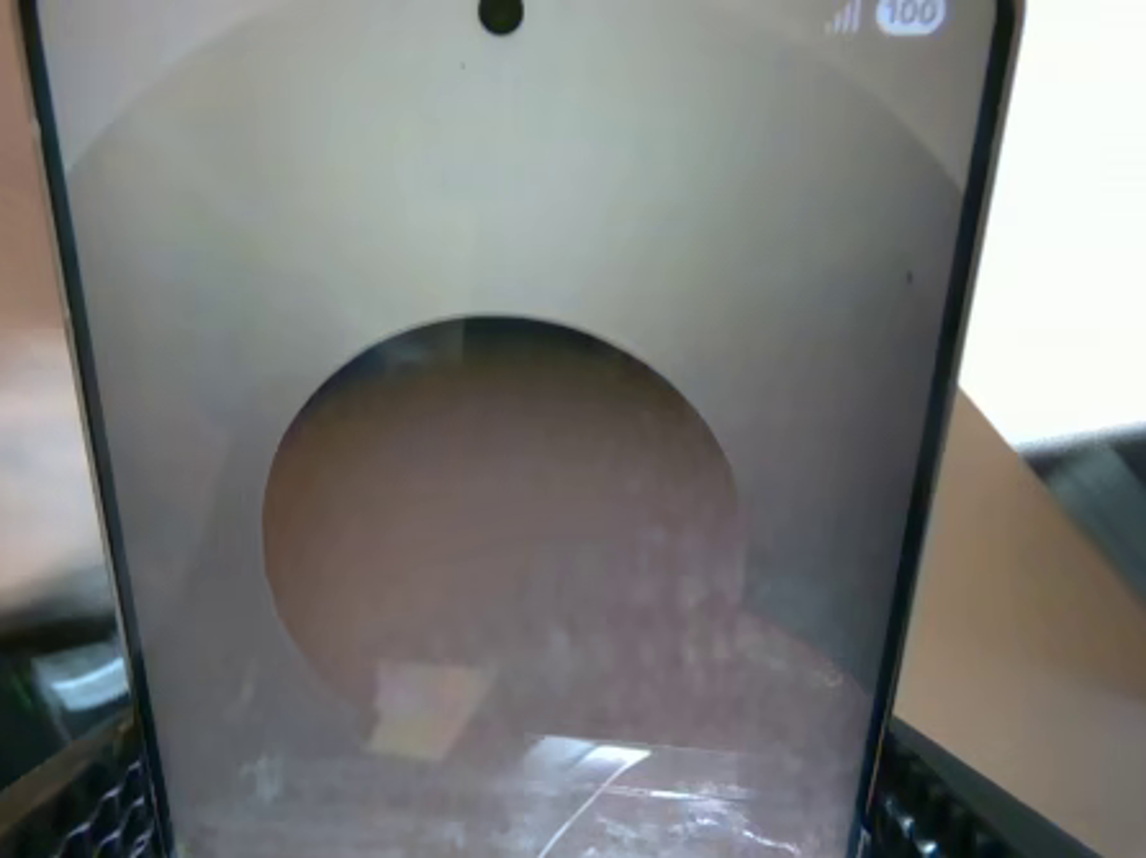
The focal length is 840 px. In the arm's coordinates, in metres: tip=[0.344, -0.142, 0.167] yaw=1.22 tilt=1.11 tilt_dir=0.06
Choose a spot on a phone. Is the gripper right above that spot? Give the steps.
Phone: pixel (520, 255)
Spot straight below the gripper: (522, 758)
Gap right in the image ~ 0.028 m
Gap up in the image ~ 0.033 m
Image right, in the arm's axes = (cos(yaw), sin(yaw)) = (cos(1.22), sin(1.22)) = (0.344, 0.939)
Image up, in the arm's axes = (-sin(yaw), cos(yaw)) = (-0.939, 0.344)
Move = gap right * image right + gap up * image up = 0.028 * (0.344, 0.939) + 0.033 * (-0.939, 0.344) = (-0.021, 0.038) m
New position = tip + move = (0.344, -0.142) + (-0.021, 0.038) = (0.323, -0.104) m
Length of the move = sqrt((-0.021)**2 + 0.038**2) = 0.043 m
Lined up (within 0.02 m)? 0.043 >= 0.02, so no
